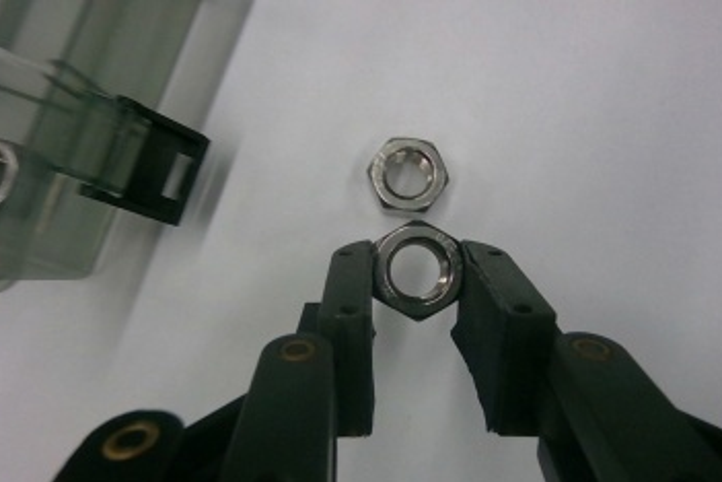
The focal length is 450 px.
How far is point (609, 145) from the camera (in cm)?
14.0
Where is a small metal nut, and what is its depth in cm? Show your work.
Position in the image: (404, 151)
Endpoints: (369, 175), (447, 175)
Size in pixels = 447 − 369 = 78 px
True size ≈ 2.2 cm
Depth = focal length × true size ÷ size in pixels = 450 × 2.2 ÷ 78 = 12.7 cm
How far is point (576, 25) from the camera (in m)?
0.142
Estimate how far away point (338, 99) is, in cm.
13.9
